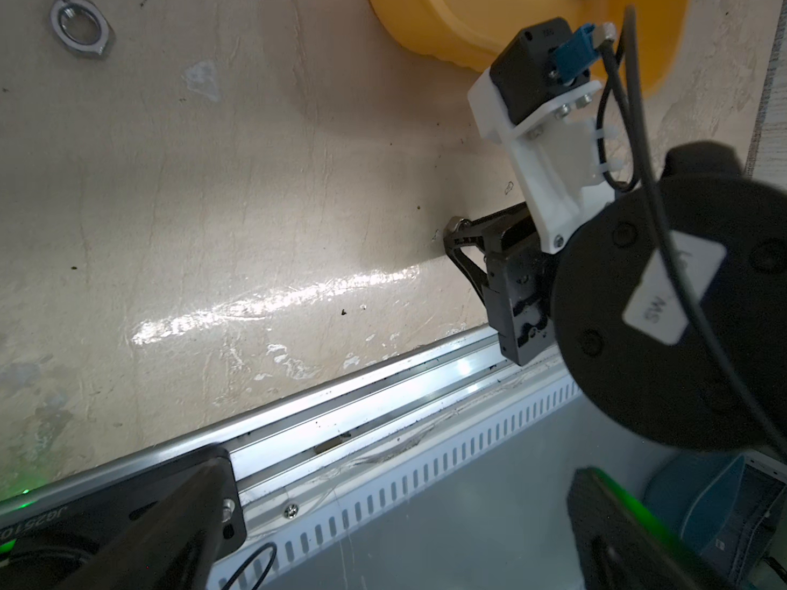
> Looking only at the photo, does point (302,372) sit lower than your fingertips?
No.
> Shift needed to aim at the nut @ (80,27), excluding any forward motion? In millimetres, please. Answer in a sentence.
The horizontal and vertical correction to target the nut @ (80,27) is 134 millimetres left and 108 millimetres up.
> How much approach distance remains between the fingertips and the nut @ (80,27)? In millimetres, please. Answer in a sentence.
Only counting the approach direction, the nut @ (80,27) is forward of the fingertip plane by 115 millimetres.
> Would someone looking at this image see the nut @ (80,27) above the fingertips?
Yes.
